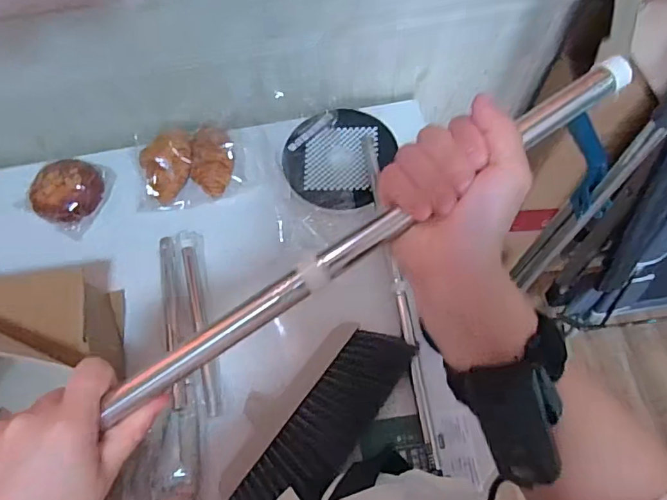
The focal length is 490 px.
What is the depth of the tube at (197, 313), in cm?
67.0
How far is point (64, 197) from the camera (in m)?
0.71
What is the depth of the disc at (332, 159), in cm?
76.6
